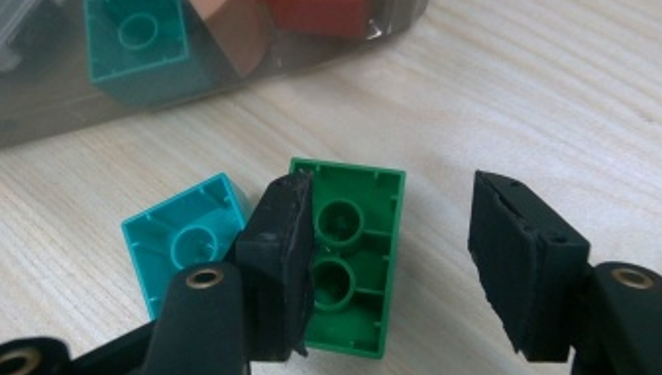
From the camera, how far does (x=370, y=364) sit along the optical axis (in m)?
0.123

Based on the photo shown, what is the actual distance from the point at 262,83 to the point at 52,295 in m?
0.098

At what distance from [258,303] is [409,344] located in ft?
0.218

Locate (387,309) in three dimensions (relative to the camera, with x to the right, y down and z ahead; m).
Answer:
(0.012, 0.025, 0.089)

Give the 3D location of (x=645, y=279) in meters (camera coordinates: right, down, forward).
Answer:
(0.049, 0.014, 0.063)

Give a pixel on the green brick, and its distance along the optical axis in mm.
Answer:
(360, 256), 102 mm

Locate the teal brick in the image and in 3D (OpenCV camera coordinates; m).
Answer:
(181, 234), at (-0.037, 0.012, 0.108)

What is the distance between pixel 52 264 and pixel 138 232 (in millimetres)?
47

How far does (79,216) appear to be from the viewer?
14.9 centimetres

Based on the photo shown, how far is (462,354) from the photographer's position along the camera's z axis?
0.121 meters

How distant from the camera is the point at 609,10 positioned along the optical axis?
5.90 inches

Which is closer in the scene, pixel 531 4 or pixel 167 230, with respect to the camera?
pixel 167 230

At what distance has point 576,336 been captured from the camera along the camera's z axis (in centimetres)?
6.8

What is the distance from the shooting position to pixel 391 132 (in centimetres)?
14.5

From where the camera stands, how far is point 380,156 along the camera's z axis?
0.143 meters

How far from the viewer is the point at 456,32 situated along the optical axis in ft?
0.507

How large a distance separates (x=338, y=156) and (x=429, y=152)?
0.100ft

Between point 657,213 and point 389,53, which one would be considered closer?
point 657,213
